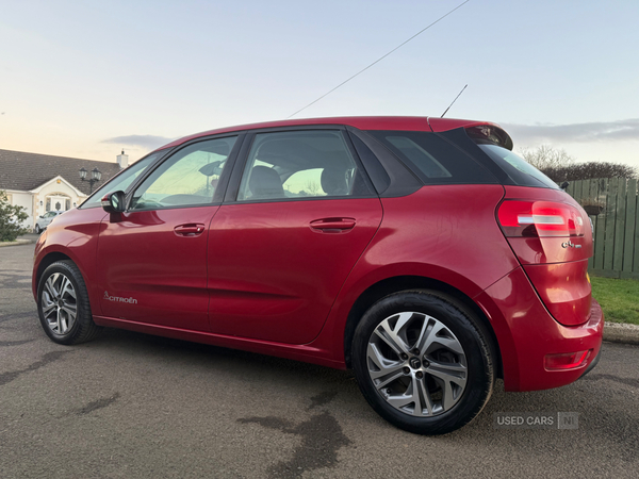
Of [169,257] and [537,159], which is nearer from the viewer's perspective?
[169,257]

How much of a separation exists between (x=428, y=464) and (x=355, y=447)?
0.35 m

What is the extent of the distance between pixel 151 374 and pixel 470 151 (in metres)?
2.52

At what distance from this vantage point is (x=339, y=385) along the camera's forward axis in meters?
3.19

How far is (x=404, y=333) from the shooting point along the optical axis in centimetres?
246

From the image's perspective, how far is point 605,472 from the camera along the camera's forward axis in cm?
213

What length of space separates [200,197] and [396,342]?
1.70m

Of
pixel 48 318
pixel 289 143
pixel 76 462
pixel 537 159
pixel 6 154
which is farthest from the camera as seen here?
pixel 6 154

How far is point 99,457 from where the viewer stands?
7.18ft

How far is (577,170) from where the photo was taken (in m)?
25.6

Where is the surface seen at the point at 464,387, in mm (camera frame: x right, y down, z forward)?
(693, 708, 2324)

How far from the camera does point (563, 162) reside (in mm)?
26641

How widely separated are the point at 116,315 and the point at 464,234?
8.89 ft

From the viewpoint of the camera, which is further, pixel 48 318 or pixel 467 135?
pixel 48 318

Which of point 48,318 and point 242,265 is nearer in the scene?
point 242,265

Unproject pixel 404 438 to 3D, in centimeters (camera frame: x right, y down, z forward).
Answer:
(42, 99, 244)

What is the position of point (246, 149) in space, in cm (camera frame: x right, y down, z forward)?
(-49, -60, 327)

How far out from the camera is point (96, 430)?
2.46 m

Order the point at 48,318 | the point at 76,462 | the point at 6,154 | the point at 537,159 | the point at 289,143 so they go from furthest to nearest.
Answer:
the point at 6,154
the point at 537,159
the point at 48,318
the point at 289,143
the point at 76,462

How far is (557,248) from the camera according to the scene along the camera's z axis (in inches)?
89.7

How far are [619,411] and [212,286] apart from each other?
8.33 feet

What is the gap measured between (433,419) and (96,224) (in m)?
2.92

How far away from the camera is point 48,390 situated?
2.99 meters
